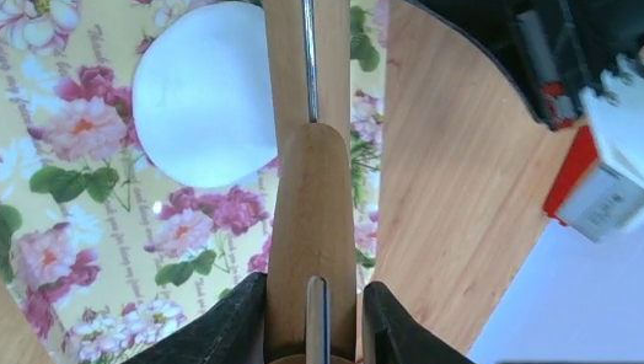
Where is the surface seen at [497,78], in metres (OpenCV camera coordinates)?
(0.130, -0.077, 0.394)

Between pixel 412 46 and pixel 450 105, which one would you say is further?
pixel 450 105

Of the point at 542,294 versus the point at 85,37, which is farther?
the point at 542,294

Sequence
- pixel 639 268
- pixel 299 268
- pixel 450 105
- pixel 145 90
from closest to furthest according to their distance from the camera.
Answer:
pixel 299 268, pixel 145 90, pixel 450 105, pixel 639 268

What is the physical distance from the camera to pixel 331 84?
19.0 cm

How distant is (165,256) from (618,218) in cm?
22.8

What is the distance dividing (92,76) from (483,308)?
506mm

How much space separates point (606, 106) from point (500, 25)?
5.7 centimetres

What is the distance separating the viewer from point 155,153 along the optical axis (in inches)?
10.20

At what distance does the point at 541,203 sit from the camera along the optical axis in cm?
54.7

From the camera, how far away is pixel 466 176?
438 millimetres

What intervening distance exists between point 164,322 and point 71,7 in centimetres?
18.6

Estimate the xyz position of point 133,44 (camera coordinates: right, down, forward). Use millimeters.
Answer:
(-80, -58, 231)

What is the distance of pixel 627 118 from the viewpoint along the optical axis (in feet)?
0.690

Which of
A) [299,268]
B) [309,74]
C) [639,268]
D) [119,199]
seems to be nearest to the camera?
[299,268]

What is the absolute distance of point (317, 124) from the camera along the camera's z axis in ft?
0.611

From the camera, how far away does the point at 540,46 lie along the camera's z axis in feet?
0.665

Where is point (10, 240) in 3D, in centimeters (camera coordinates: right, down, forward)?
(-14.0, 2.6, 23.8)

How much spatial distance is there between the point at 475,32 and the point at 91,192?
19.2cm

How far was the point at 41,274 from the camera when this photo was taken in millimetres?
259

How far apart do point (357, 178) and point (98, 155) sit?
167 millimetres

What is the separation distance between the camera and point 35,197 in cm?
23.8

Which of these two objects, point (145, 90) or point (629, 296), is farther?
point (629, 296)
